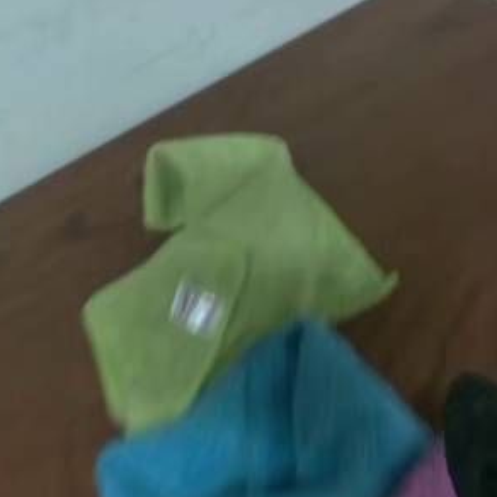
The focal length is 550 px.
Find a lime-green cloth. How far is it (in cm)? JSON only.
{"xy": [262, 252], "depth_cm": 34.8}
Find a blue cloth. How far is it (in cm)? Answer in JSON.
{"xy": [297, 441], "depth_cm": 27.7}
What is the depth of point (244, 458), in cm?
28.8
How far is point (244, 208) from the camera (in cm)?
35.8
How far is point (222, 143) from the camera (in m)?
0.387
